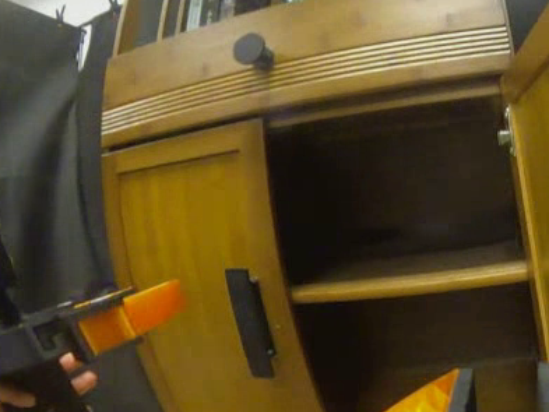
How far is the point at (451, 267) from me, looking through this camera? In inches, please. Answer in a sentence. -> From the lens, the point at (451, 267) is about 20.3 in away.
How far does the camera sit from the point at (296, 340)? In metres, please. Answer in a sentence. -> From the lens, the point at (296, 340) is about 0.496 m away.
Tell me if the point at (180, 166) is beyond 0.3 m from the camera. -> Yes
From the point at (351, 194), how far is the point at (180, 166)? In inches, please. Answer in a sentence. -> From the point at (351, 194) to the point at (180, 166) it is 12.6 in.
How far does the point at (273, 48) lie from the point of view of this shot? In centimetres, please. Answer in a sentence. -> The range from the camera to the point at (273, 48) is 51.3 cm.
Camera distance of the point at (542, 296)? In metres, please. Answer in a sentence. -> The depth of the point at (542, 296) is 0.391 m.
